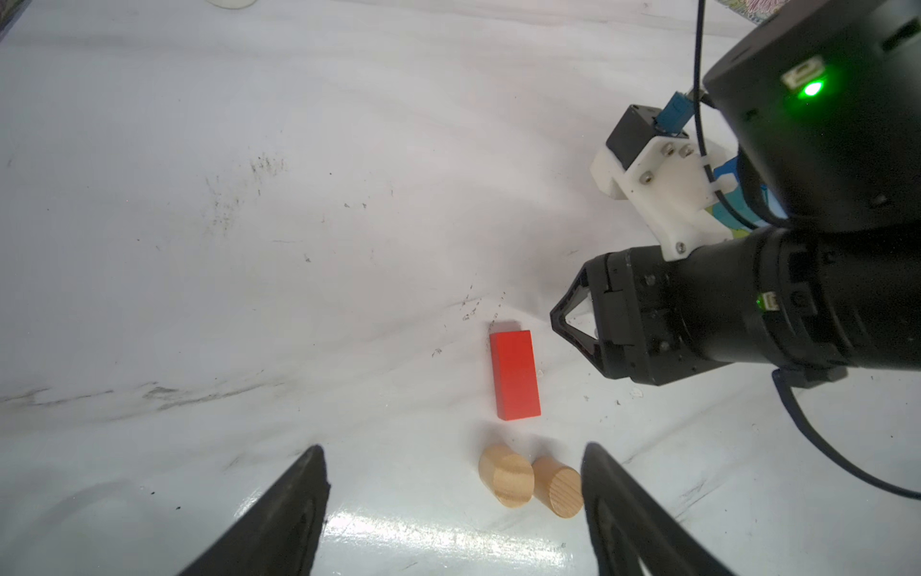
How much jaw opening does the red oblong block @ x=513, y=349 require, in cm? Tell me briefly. 3.3 centimetres
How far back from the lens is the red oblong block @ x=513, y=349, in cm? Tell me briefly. 24.8 centimetres from the camera.
